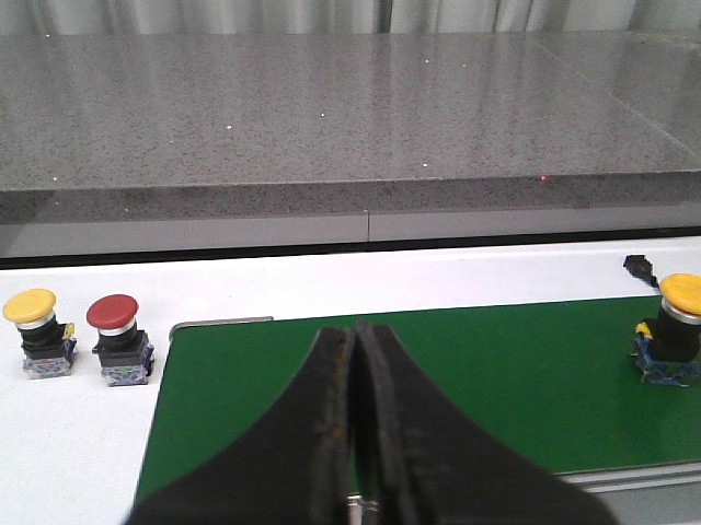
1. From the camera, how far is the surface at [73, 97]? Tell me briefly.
About 76.6 cm.
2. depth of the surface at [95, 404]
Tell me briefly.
That's 44.4 cm.
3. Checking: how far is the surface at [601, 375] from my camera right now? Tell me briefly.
Around 38.2 cm.
